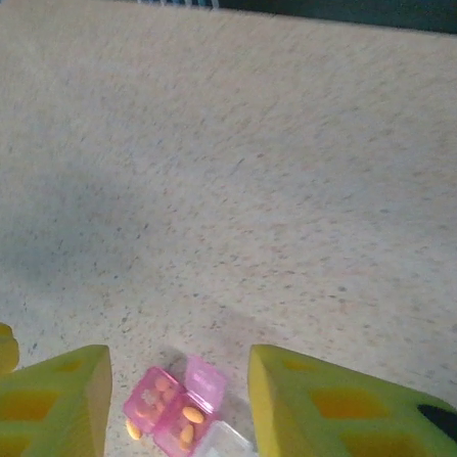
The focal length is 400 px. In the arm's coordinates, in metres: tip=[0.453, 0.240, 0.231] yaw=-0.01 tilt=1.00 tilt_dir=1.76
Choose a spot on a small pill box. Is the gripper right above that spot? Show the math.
Small pill box: at (154, 406)
Spot straight below the gripper: (268, 413)
Error right in the picture ≈ -0.075 m
Error up in the picture ≈ 0.004 m
Picture right, in the arm's axes = (cos(yaw), sin(yaw)) = (cos(-0.01), sin(-0.01)) = (1.000, -0.010)
Picture up, in the arm's axes = (-sin(yaw), cos(yaw)) = (0.010, 1.000)
Move = error right × picture right + error up × picture up = -0.075 × (1.000, -0.010) + 0.004 × (0.010, 1.000) = (-0.075, 0.005) m
Goal = tip + move = (0.453, 0.240) + (-0.075, 0.005) = (0.378, 0.245) m
Distance to move = √((-0.075)² + 0.005²) = 0.075 m
Lined up (within 0.02 m)? 0.075 ≥ 0.02, so no
